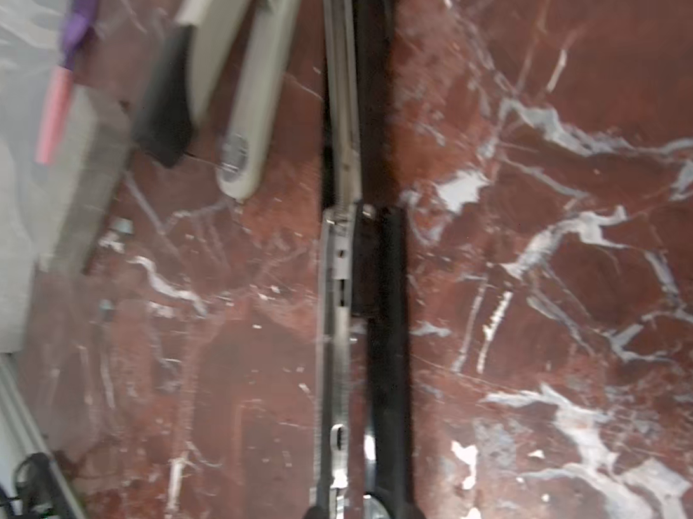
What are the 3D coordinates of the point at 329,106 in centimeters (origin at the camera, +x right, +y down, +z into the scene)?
(-0.7, -6.4, 19.6)

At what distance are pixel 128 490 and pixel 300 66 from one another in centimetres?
32.9

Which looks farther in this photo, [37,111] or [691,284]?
[37,111]

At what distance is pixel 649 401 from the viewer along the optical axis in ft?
0.427

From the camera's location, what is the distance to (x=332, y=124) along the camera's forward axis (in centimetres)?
19.5

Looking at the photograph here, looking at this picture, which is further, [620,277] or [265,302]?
[265,302]

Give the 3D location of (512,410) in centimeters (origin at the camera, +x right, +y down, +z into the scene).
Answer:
(6.2, 5.3, 15.7)

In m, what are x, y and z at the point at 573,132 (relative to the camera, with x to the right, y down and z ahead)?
(0.081, -0.042, 0.153)

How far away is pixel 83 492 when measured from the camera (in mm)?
399

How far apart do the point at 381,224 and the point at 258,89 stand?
129mm

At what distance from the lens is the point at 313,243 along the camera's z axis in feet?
0.763

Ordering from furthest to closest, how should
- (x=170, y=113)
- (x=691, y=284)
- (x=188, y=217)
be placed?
(x=188, y=217) > (x=170, y=113) > (x=691, y=284)

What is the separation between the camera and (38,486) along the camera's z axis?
0.442 m

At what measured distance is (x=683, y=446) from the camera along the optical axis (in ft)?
0.405

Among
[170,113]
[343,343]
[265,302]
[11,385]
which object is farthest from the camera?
[11,385]

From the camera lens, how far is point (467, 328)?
0.171m

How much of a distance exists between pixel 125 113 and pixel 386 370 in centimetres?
35.3

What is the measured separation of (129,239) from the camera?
378 mm

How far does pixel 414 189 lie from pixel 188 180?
0.646 feet

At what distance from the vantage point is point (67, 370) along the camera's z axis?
44.9cm

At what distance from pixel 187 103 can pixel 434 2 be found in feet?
0.425

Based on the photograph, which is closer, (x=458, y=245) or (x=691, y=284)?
(x=691, y=284)

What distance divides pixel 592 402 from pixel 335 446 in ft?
0.310
